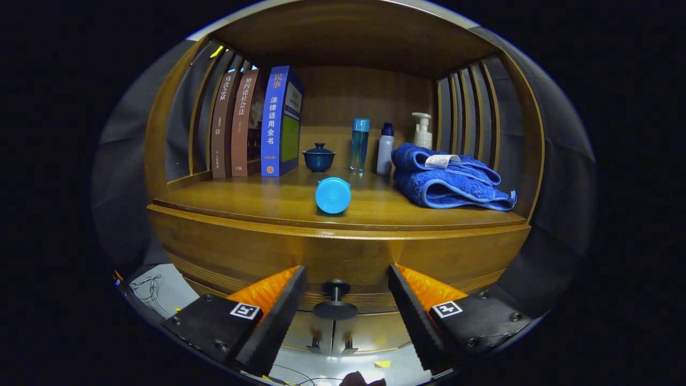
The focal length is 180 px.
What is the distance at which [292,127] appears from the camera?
35.6cm

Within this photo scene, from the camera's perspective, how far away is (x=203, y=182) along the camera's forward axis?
234 mm

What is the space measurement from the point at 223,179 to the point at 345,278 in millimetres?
288

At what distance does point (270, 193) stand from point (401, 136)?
1.268 ft

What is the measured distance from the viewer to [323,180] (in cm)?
15.0

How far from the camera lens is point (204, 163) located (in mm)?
248

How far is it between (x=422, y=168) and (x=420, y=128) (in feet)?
0.741

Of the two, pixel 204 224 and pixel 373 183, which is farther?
pixel 373 183

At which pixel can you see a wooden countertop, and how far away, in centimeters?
[268,201], 17.6 centimeters

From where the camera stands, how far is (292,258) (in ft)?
0.427

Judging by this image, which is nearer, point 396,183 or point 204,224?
point 204,224

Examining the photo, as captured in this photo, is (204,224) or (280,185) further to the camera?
(280,185)

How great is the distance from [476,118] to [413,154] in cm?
22.5

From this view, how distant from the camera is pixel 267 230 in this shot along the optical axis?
126mm

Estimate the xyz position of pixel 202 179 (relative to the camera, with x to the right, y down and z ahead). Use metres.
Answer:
(-0.266, -0.044, 0.241)

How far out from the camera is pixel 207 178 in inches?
10.06

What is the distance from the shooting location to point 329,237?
125 millimetres

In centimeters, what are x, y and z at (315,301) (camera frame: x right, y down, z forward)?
(-3.1, 11.5, 14.6)
